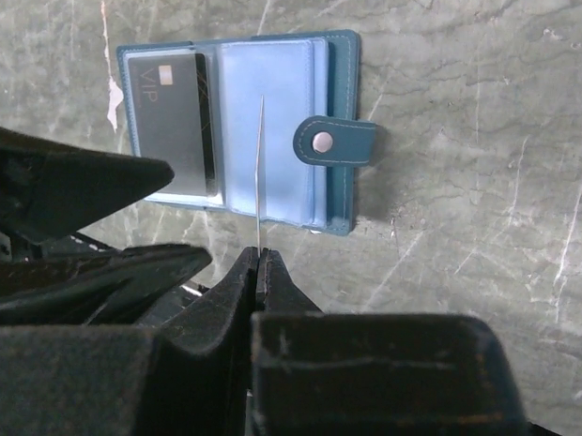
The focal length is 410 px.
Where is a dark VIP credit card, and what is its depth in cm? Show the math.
Pixel: (170, 94)
Edges: (165, 54), (179, 193)
Apparent span = sqrt((179 - 165)^2 + (193 - 54)^2) = 140 px
True span ≈ 8.6 cm
Distance from the camera = focal length * true span / apparent span = 410 * 8.6 / 140 = 25.2 cm
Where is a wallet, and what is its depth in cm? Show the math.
Pixel: (200, 84)
Edges: (242, 39), (255, 213)
Apparent span = sqrt((255 - 242)^2 + (213 - 39)^2) = 174 px
True span ≈ 9.7 cm
Distance from the camera = focal length * true span / apparent span = 410 * 9.7 / 174 = 22.9 cm
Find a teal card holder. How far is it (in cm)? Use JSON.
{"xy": [330, 145], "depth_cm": 18.7}
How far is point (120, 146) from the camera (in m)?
0.305
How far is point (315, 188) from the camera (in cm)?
21.5
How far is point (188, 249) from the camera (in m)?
0.167
